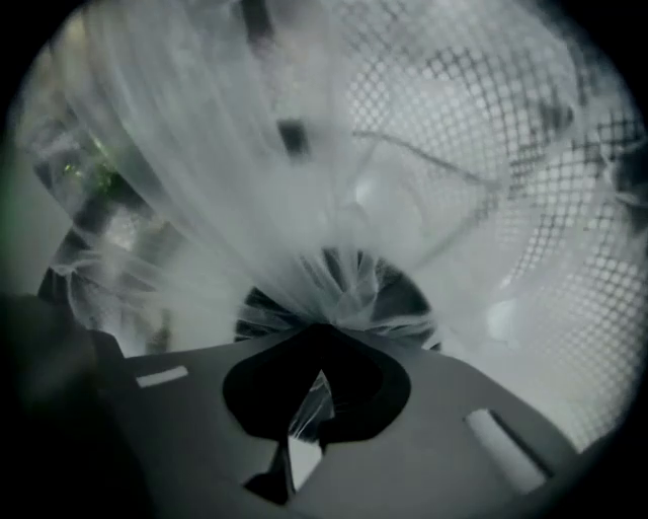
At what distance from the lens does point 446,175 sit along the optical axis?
0.549 ft

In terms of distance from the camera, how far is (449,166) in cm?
16.7

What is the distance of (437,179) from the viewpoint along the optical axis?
0.17m
